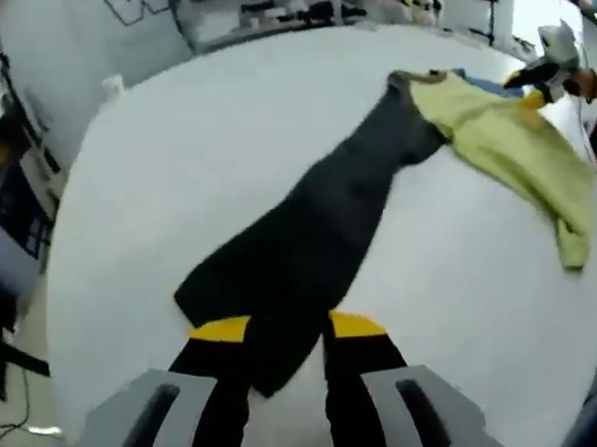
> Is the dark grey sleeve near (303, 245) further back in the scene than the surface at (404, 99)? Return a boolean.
False
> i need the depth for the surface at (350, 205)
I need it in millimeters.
About 175 millimeters
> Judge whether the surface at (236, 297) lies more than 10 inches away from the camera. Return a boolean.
False
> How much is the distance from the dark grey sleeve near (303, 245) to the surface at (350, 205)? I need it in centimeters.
About 4.9 centimeters
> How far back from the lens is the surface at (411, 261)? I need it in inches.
About 5.8 inches
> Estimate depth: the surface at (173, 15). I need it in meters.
About 1.402 meters
